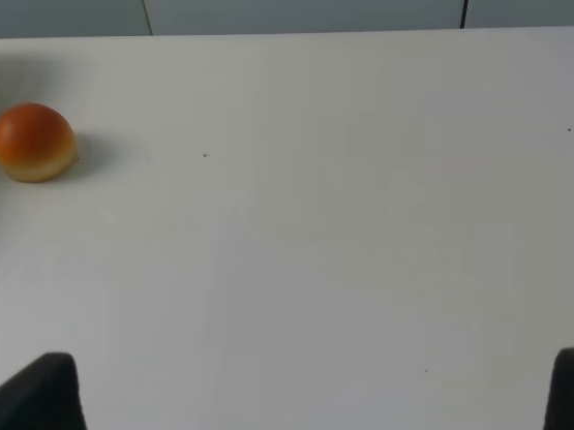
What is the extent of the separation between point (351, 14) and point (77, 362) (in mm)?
591

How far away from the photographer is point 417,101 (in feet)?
1.916

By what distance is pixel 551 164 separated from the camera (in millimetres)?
517

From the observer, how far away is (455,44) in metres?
0.647

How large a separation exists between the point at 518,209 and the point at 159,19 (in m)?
0.590

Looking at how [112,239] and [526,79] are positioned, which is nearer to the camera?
[112,239]

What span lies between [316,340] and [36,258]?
0.220 metres

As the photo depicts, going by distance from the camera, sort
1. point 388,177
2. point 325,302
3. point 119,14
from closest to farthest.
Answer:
point 325,302 < point 388,177 < point 119,14

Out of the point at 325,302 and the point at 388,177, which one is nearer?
the point at 325,302

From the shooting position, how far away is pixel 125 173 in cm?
53.6

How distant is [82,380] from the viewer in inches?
15.85

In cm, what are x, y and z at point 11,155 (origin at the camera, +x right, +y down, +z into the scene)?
(-22.5, -4.9, 52.2)

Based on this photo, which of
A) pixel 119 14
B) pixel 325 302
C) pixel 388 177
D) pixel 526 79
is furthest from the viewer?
pixel 119 14

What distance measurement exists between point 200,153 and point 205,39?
0.622 feet

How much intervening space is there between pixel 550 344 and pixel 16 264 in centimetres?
37.8

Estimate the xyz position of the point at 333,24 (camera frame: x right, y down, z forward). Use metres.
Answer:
(0.062, -0.255, 0.841)

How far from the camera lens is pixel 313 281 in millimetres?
446

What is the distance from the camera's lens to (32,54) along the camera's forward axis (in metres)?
0.684

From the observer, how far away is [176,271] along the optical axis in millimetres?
459

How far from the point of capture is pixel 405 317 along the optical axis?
0.423 m

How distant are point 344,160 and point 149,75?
0.237 m

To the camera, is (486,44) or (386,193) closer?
(386,193)

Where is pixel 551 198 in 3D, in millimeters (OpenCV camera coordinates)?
(206, -13, 491)
